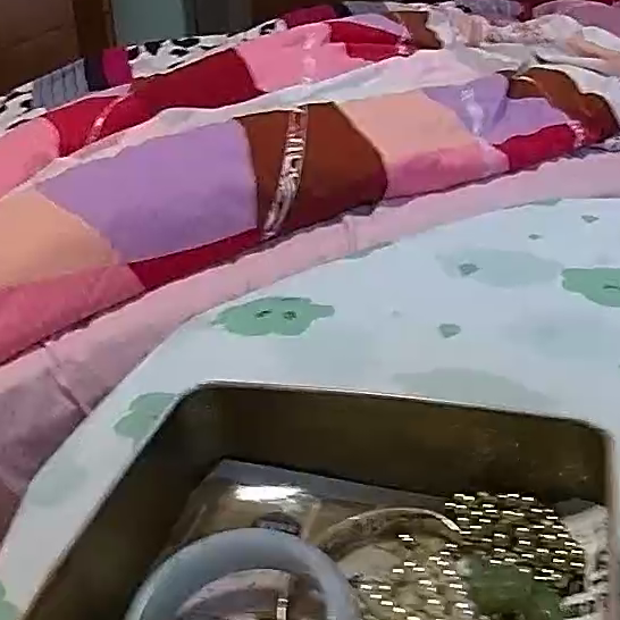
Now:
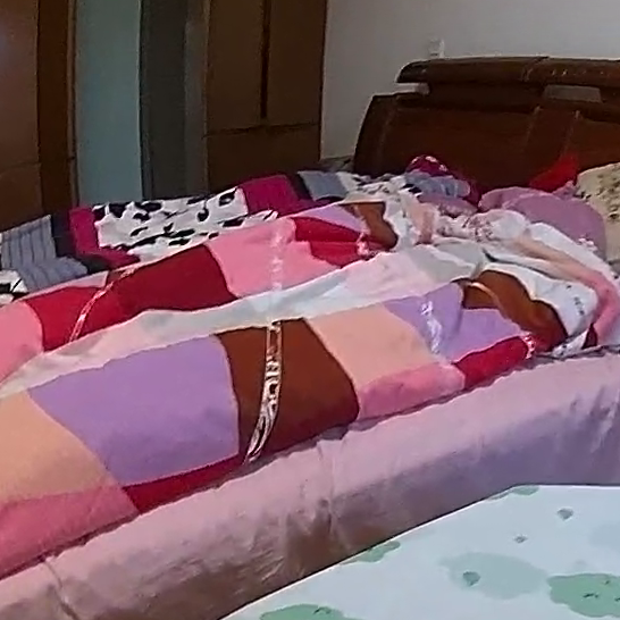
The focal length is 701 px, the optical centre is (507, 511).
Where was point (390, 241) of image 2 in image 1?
[432, 45]
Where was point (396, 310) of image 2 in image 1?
[435, 96]
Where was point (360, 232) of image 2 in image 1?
[401, 36]
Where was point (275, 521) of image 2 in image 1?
hidden
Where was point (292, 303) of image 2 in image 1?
[322, 93]
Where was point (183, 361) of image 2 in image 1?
[200, 144]
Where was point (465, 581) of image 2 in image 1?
[460, 272]
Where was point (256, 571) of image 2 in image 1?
hidden
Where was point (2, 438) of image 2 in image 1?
[6, 230]
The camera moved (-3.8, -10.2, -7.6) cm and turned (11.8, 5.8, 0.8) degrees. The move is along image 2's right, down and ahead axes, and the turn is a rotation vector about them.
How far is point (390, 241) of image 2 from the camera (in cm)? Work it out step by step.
In image 1: (432, 45)
Lens distortion: too large to triangulate
Depth: about 142.7 cm
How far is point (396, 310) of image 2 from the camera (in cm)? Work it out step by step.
In image 1: (435, 96)
Lens distortion: too large to triangulate
Depth: about 110.4 cm
